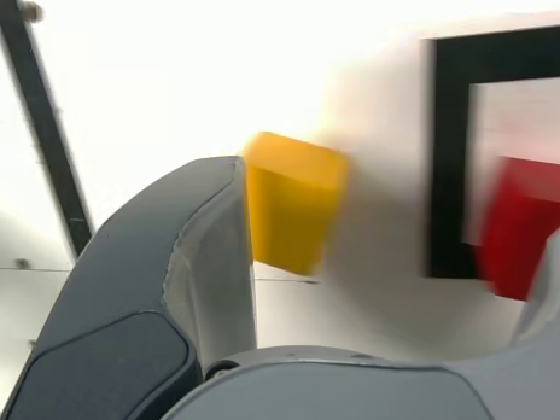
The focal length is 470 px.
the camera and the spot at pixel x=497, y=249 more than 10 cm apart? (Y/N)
Y.
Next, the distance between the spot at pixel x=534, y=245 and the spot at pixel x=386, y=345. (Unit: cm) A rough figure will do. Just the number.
10
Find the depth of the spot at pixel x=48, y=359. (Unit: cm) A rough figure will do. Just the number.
7
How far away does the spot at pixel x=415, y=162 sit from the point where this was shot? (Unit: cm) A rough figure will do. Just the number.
20
